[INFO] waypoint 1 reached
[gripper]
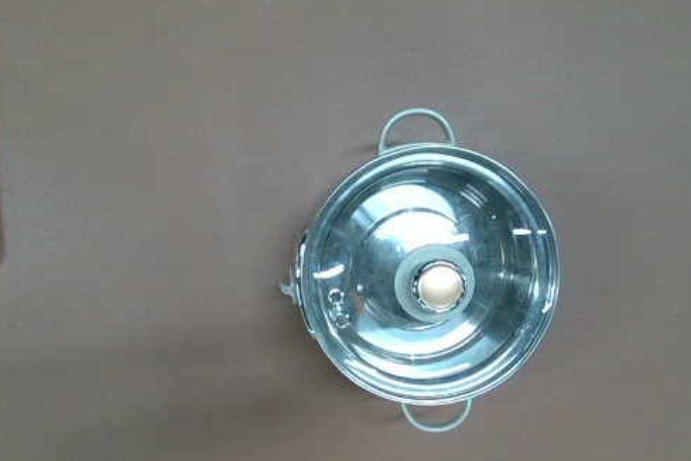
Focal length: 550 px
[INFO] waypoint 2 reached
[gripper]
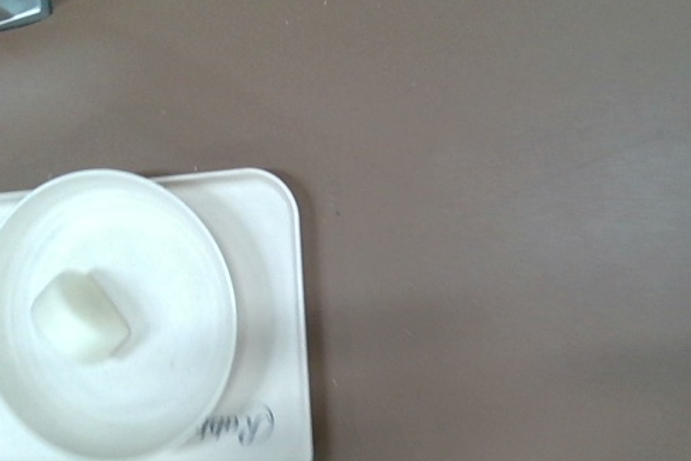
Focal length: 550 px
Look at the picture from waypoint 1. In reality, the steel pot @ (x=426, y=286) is 0.239 meters wide.
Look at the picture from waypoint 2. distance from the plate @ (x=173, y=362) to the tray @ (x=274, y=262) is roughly 0.100 meters
